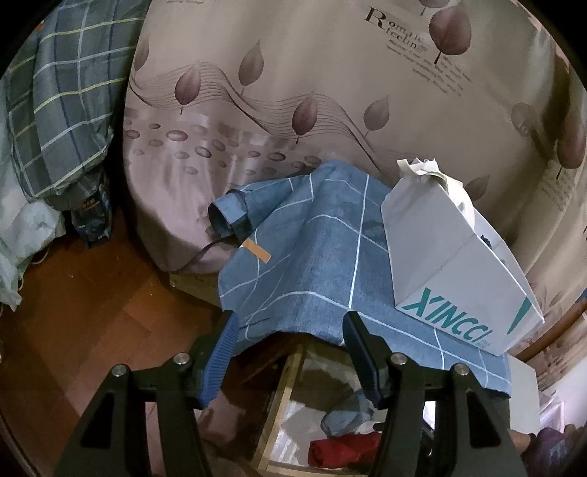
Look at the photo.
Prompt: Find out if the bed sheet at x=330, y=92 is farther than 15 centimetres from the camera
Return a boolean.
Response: True

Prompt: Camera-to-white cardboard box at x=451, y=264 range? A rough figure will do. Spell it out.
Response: Seventeen centimetres

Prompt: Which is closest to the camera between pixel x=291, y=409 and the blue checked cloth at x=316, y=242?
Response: The blue checked cloth at x=316, y=242

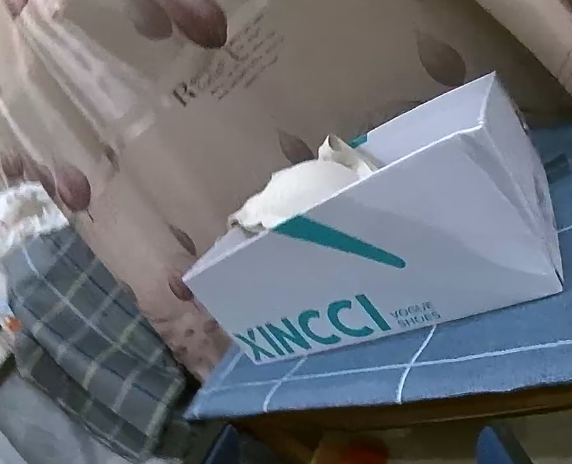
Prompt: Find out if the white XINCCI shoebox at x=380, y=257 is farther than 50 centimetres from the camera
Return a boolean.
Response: False

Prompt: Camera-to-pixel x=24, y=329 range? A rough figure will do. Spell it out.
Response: One hundred two centimetres

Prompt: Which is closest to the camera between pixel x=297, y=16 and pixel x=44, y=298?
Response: Pixel x=297, y=16

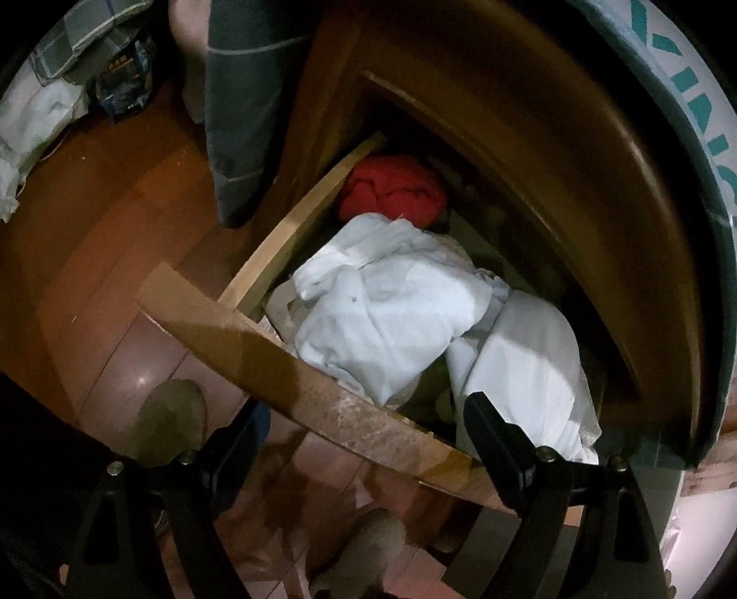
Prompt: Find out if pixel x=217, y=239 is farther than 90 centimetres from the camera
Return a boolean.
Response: False

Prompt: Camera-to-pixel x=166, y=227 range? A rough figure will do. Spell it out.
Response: Thirty-eight centimetres

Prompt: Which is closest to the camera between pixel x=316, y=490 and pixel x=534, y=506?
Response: Pixel x=534, y=506

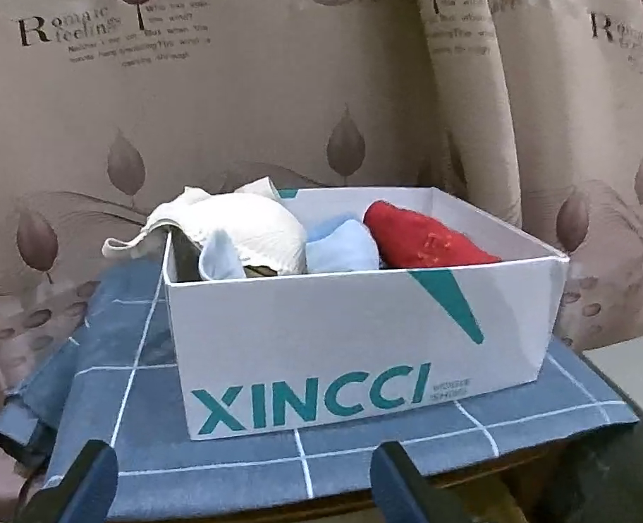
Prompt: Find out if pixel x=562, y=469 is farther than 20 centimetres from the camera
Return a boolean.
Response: True

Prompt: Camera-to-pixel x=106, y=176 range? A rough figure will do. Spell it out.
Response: Fifty-three centimetres

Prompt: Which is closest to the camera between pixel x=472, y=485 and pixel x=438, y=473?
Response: Pixel x=438, y=473

